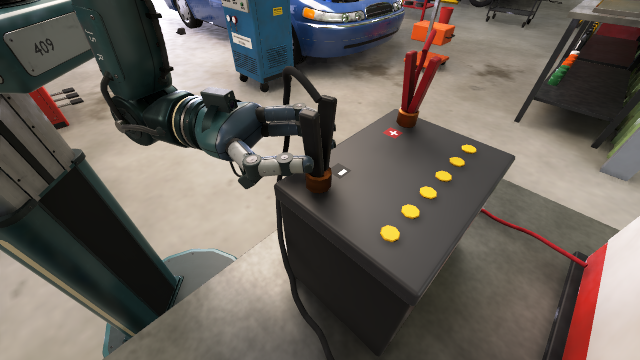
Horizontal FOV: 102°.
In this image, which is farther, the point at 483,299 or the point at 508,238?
the point at 508,238

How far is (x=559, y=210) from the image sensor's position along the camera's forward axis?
0.51m

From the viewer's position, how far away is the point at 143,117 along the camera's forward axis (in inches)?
11.51

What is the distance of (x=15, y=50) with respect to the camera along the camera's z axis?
1.009ft

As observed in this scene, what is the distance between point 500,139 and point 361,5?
82.08 inches

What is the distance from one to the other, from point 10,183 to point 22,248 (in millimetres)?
140

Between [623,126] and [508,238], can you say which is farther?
[623,126]

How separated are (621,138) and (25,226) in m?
3.51

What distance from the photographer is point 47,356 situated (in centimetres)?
108.7

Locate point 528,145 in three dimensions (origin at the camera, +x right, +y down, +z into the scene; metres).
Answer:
(1.768, -0.293, 2.232)

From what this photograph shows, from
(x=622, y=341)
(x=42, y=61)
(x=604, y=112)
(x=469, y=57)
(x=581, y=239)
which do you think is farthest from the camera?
(x=469, y=57)

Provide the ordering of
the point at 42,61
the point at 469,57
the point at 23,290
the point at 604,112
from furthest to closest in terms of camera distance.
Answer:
the point at 469,57 > the point at 604,112 > the point at 23,290 > the point at 42,61

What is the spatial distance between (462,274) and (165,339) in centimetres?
43.1

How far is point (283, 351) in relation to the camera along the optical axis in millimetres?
331

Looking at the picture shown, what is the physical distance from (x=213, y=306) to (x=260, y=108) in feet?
0.93

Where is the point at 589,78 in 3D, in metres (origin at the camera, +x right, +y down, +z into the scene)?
(2.741, -1.033, 2.678)

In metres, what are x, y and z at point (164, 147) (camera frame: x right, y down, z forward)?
(-1.276, -0.267, 2.161)

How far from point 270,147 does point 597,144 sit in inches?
106.77

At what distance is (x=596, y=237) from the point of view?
463 millimetres

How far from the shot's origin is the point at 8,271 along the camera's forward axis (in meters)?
1.36

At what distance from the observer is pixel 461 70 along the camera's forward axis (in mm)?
3484

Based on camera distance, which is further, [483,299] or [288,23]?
[288,23]

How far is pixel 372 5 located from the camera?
306.8 centimetres
